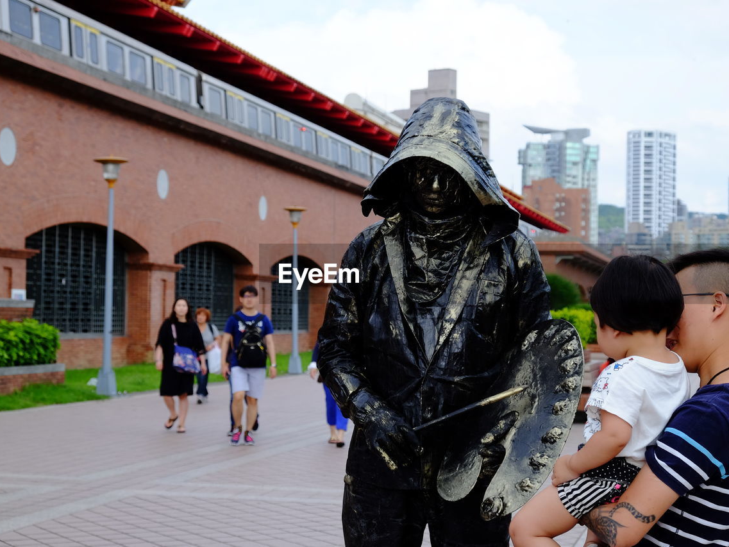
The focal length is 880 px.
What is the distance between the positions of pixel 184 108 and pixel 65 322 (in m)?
6.89

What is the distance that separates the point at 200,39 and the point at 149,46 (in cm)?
130

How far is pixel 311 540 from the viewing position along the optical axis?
571 cm

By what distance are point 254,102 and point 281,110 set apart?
1.88m

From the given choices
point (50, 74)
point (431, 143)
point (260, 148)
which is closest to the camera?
point (431, 143)

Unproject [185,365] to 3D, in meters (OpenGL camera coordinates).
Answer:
(-2.15, -1.10, -10.62)

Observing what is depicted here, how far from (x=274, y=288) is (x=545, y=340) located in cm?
2849

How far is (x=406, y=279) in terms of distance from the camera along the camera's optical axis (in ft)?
8.83

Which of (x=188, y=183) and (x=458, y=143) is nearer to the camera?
(x=458, y=143)

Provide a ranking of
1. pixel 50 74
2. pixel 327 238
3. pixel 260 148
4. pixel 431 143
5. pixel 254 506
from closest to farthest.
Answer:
pixel 431 143, pixel 254 506, pixel 50 74, pixel 260 148, pixel 327 238

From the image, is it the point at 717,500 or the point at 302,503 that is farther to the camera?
the point at 302,503

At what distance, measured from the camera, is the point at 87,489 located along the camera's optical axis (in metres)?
7.45

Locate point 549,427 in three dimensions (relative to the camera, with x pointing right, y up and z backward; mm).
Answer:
(485, -404, -2299)

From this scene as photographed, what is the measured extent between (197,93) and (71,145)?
5726 mm

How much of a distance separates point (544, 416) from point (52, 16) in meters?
18.8

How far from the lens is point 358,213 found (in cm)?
3698

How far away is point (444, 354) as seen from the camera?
2.55 m

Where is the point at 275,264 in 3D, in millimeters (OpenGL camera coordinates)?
(-2953, 298, -29206)

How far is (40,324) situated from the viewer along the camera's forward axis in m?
16.9

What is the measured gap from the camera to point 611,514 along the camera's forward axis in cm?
197

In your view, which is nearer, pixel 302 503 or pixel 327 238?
pixel 302 503

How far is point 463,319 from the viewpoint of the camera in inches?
102

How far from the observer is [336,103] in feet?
98.3
